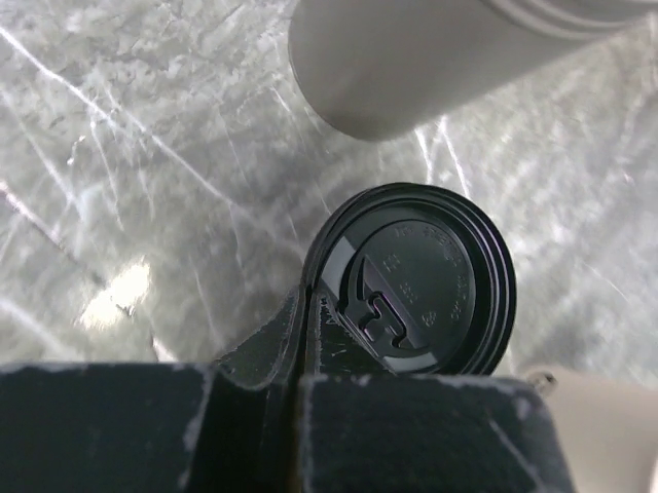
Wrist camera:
- Less than 9.5 centimetres between the lens and the point at (90, 357)? Reply YES or NO.
= NO
- what is distance of the point at (173, 329) to the camera
In cm, please. Round it. Just the number.
= 22
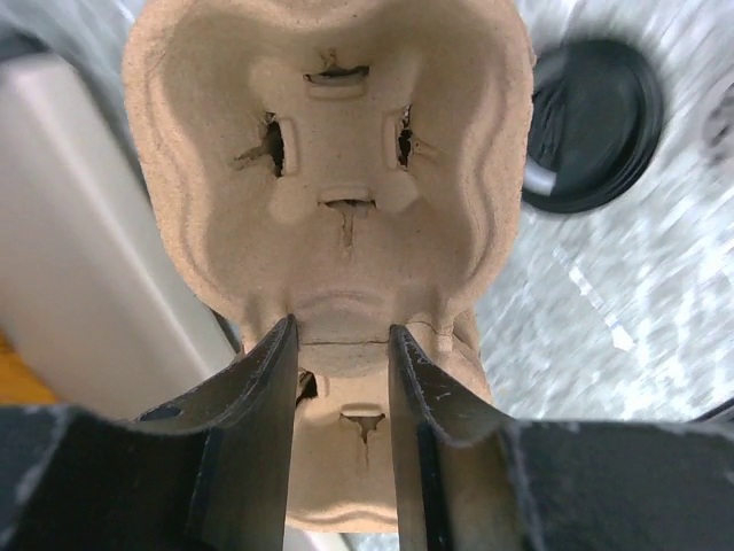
- Less than 30 centimetres between the lens and the point at (57, 180)? Reply YES or NO.
= YES
- what is distance of the point at (607, 303) to the camera
In cm, please. Round it. Just the number.
= 30
